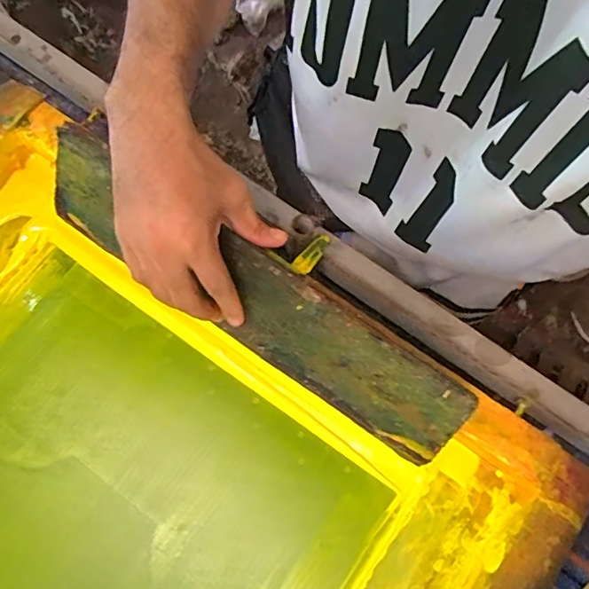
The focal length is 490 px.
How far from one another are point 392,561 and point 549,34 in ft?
1.281

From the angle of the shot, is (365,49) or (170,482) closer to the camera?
(365,49)

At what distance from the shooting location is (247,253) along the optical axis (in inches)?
15.10

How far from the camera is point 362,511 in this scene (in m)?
0.422

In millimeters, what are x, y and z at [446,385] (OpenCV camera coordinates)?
(111, 66, 359)

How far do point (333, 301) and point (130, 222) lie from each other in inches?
6.25

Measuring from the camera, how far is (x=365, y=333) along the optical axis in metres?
0.372

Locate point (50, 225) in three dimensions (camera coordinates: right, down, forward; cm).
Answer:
(-23.5, -6.6, 47.6)

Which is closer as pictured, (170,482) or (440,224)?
(440,224)

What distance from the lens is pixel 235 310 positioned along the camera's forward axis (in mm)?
390

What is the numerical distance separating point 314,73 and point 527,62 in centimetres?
12.5

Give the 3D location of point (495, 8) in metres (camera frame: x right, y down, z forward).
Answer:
(0.086, -0.122, 0.211)

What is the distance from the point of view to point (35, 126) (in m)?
0.462

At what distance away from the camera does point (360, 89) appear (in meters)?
0.284

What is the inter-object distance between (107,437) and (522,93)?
40.4 cm

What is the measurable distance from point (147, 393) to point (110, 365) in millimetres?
44

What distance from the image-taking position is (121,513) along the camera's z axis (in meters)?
0.418

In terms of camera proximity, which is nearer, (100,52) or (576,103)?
(576,103)

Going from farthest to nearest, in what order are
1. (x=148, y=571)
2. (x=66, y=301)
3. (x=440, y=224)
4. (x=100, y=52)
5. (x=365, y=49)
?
(x=100, y=52), (x=66, y=301), (x=148, y=571), (x=440, y=224), (x=365, y=49)

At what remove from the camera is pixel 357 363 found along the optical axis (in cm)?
38.5

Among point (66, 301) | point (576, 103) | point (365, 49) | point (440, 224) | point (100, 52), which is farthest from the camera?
point (100, 52)

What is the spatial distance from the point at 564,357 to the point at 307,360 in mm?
1213

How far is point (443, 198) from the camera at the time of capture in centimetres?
33.1
